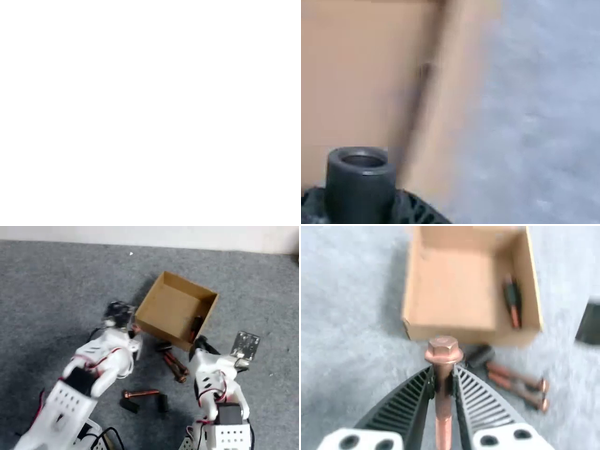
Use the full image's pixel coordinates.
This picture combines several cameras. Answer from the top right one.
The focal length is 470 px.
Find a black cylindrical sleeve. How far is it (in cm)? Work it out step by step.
Location: (357, 181)
Edges: (325, 194), (394, 198)
Span in the image = √((394 - 325)² + (198 - 194)²) = 69 px
True span ≈ 1.7 cm
Depth = focal length · true span / span in the image = 470 · 1.7 / 69 = 11.6 cm
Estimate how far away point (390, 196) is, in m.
0.115
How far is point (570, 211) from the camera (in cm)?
21.3
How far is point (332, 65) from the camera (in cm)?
29.8
